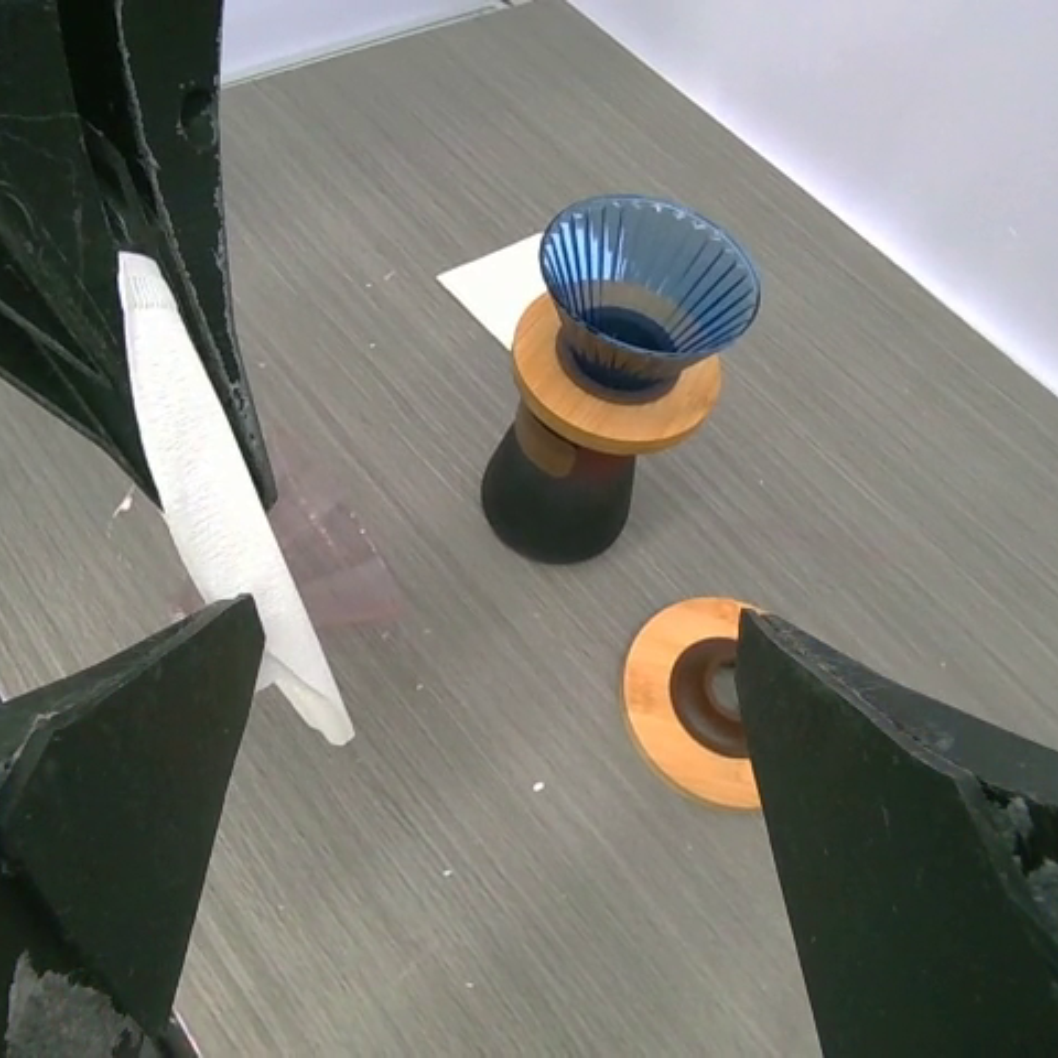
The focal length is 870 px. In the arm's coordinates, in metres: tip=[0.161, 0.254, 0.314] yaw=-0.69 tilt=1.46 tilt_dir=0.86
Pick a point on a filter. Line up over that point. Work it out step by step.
Filter: at (653, 287)
Going straight down, the gripper lands at: (421, 919)
Gap right in the image: about 0.087 m
Gap up in the image: about 0.250 m
Image right, in the arm's axes = (cos(yaw), sin(yaw)) = (cos(-0.69), sin(-0.69)) = (0.771, -0.637)
Image up, in the arm's axes = (-sin(yaw), cos(yaw)) = (0.637, 0.771)
Move = gap right * image right + gap up * image up = 0.087 * (0.771, -0.637) + 0.250 * (0.637, 0.771) = (0.226, 0.137) m
Goal = tip + move = (0.161, 0.254) + (0.226, 0.137) = (0.387, 0.391) m
Length of the move = sqrt(0.226^2 + 0.137^2) = 0.264 m
Lined up before the move (within 0.02 m)? 0.264 >= 0.02, so no
